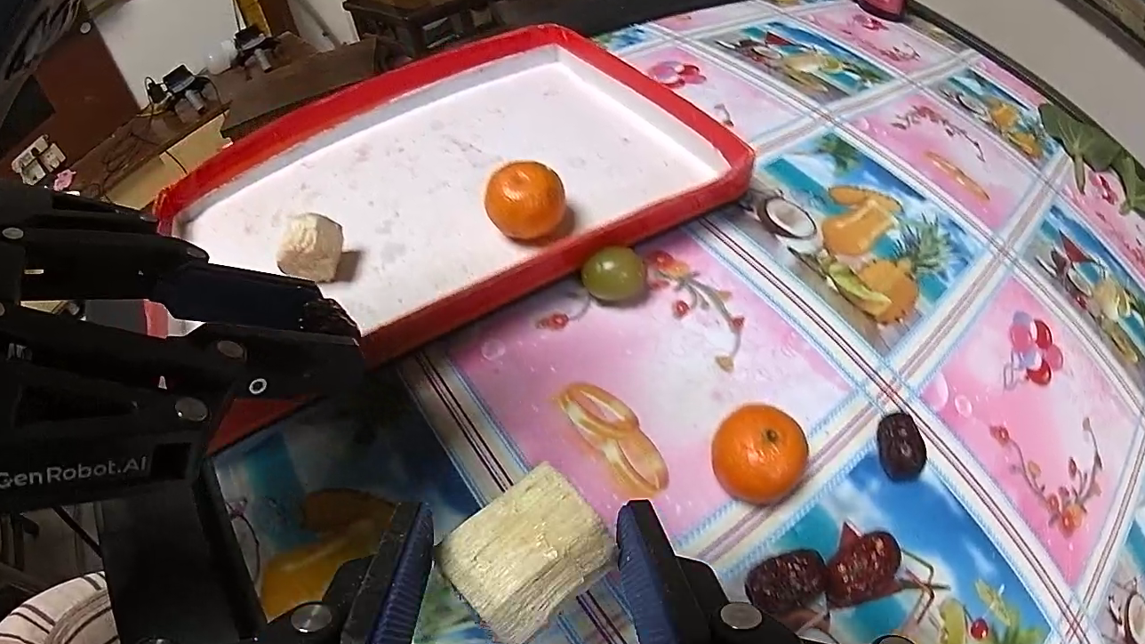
If this photo were flipped left-to-right, on which side would the bright patterned cloth at [951, 314] appear, right or left?
Left.
Which way should the wrist camera pan, right or left, to push the bright patterned cloth at [951, 314] out of the image soonest?
Left.
